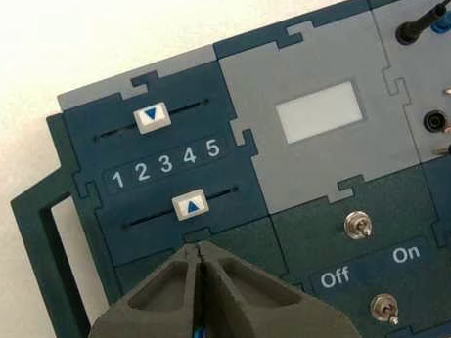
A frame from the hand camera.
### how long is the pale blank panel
4.9 centimetres

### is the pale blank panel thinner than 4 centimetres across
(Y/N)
Y

